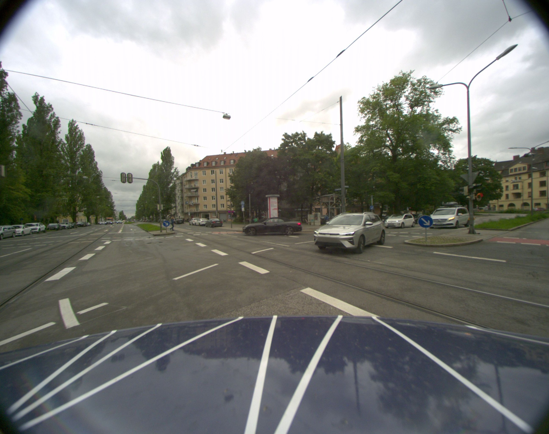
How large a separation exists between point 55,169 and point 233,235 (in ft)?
130

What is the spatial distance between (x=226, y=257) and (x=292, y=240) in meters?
4.97

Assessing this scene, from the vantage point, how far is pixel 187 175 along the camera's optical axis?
227 ft

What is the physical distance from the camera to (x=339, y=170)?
33300 millimetres

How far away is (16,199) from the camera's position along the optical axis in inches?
1500

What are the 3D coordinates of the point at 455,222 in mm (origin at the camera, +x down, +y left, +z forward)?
(289, -15346, 16403)

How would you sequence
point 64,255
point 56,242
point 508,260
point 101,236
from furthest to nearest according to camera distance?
point 101,236, point 56,242, point 64,255, point 508,260

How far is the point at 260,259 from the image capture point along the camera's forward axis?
23.3ft

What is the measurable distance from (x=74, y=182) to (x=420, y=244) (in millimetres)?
75402

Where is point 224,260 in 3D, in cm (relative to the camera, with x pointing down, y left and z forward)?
(154, 189, 713)

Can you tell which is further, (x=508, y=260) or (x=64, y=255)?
(x=64, y=255)

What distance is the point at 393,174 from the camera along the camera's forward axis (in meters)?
29.9

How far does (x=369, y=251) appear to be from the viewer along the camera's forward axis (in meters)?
7.95

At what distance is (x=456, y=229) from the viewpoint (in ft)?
49.6

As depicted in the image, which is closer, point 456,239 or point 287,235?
point 456,239

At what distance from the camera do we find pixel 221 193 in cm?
6329

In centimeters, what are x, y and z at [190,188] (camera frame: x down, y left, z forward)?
(-1042, 2932, 6631)

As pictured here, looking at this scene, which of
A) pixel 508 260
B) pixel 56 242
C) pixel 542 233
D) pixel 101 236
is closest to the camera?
pixel 508 260

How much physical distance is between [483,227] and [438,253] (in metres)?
12.0

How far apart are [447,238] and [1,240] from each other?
38.0m

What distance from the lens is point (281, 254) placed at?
25.1 feet

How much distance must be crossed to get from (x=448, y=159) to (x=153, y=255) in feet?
138

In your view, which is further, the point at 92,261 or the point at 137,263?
the point at 92,261
